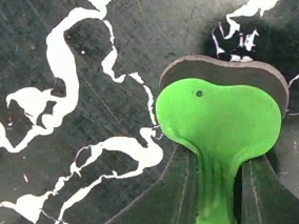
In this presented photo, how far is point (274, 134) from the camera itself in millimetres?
120

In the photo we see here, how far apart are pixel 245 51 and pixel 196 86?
0.038 meters

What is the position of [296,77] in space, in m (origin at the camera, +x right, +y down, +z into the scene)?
(0.049, -0.012, 0.146)

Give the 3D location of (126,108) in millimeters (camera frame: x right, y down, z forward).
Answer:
(-8, -1, 181)

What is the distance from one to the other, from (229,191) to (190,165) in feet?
0.061

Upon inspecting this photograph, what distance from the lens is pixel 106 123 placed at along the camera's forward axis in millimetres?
188

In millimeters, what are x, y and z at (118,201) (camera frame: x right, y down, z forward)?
(-13, 39, 209)

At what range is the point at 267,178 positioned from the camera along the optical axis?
10.8cm

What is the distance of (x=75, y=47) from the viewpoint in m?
0.176

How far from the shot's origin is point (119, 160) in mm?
196

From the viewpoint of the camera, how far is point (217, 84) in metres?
0.119

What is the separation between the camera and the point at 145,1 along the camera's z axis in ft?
0.509

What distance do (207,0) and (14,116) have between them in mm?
104

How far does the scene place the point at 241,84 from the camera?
0.118 m

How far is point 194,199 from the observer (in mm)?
96

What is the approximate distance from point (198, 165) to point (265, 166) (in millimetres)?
18

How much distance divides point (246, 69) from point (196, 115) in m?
0.019
